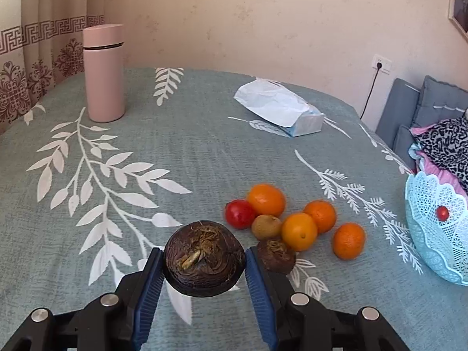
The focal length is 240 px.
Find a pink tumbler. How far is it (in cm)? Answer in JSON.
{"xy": [103, 41], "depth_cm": 27.8}
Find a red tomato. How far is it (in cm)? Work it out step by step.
Pixel: (241, 215)
Opposite edges: (231, 201), (248, 227)
Size in pixels = √((248 - 231)² + (227 - 201)²) = 31 px
True size ≈ 3.0 cm
Distance = focal length · true size / size in pixels = 240 · 3.0 / 31 = 23.2 cm
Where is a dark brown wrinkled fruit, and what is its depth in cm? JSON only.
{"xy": [206, 261], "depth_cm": 10.5}
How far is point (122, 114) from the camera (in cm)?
38.6
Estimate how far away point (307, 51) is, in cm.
100.6
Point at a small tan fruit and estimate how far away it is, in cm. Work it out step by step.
Pixel: (267, 226)
Opposite edges: (251, 227), (281, 227)
Size in pixels = 281 - 251 = 30 px
True size ≈ 2.9 cm
Distance = focal length · true size / size in pixels = 240 · 2.9 / 30 = 23.2 cm
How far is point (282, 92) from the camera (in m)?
0.39
